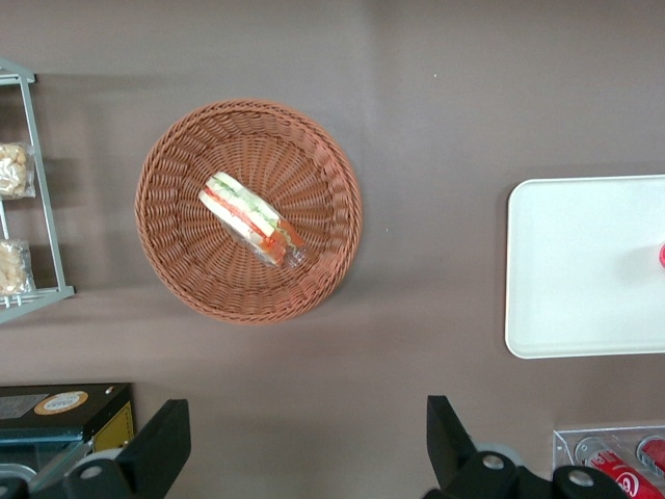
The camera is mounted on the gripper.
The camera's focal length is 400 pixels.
The surface at 484,145 is how far from the round reddish-brown basket at 311,281?
1) 12.2 inches 2) 7.6 inches
1) 12.2 inches

The sandwich at 248,217 is how far from the cream tray at 582,270?
1) 5.9 inches 2) 19.0 inches 3) 34.3 inches 4) 10.6 inches
2) 19.0 inches

The surface at 217,339 is how far from the surface at 190,101?
1) 26.4 inches 2) 13.6 inches
2) 13.6 inches

The surface at 59,450 is how far from the surface at 165,143?
1) 47.1 inches 2) 81.4 inches 3) 15.8 inches 4) 27.3 inches
3) 15.8 inches

The surface at 121,265 is how far from the surface at 367,84?
1) 29.4 inches 2) 17.3 inches 3) 49.8 inches
2) 17.3 inches

From where the camera sits, does the cream tray at 582,270 lie nearer than the sandwich at 248,217?
1) No 2) Yes
1) No

